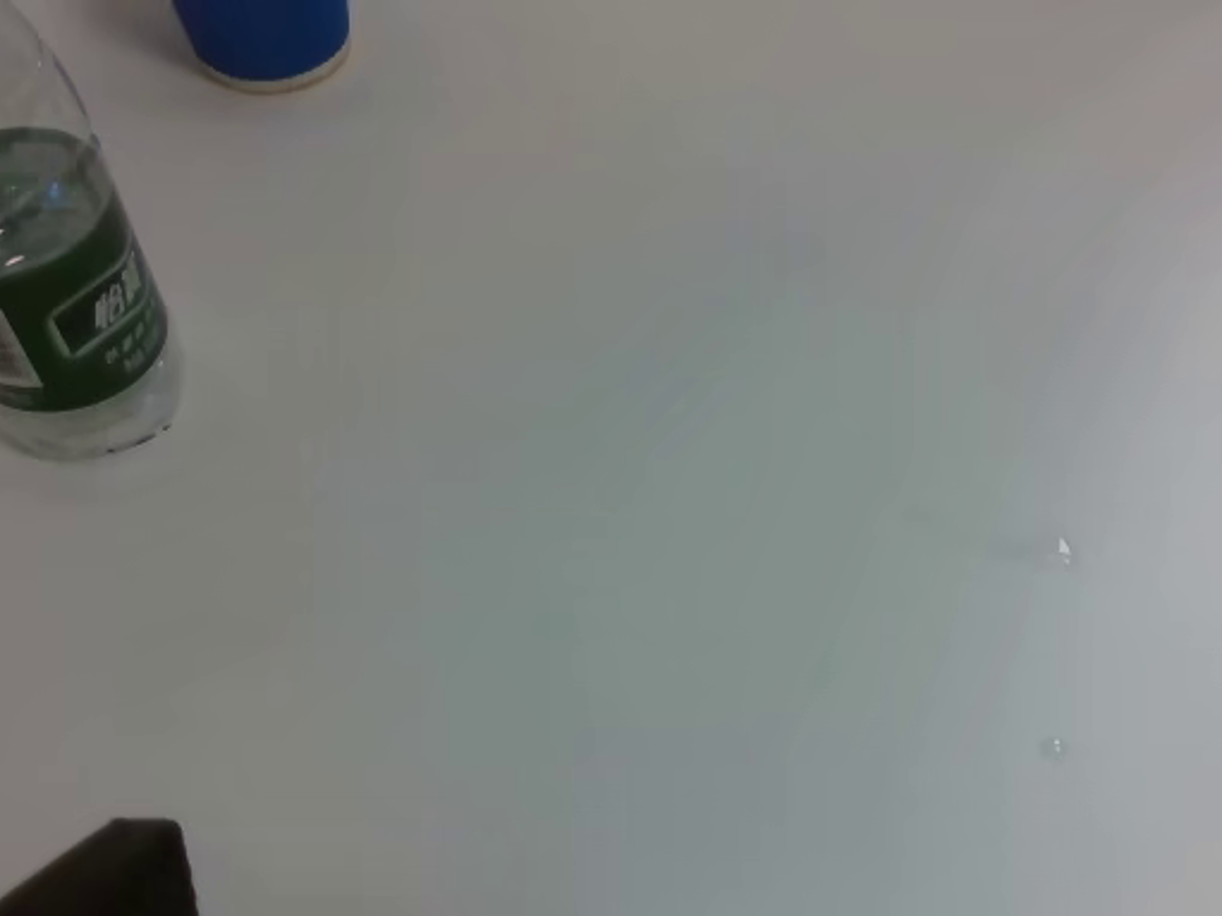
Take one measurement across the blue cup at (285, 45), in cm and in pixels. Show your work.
Actual size ≈ 5.4 cm
Edges: (192, 45), (347, 45)
Apparent size = 347 − 192 = 155 px
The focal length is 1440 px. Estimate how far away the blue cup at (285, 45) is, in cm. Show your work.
Depth = focal length × actual size ÷ apparent size = 1440 × 5.4 ÷ 155 = 50.2 cm
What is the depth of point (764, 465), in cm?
44.8
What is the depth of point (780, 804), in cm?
38.0
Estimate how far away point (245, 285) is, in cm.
48.4
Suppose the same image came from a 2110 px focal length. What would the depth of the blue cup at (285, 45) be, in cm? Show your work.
Depth = focal length × actual size ÷ apparent size = 2110 × 5.4 ÷ 155 = 73.5 cm
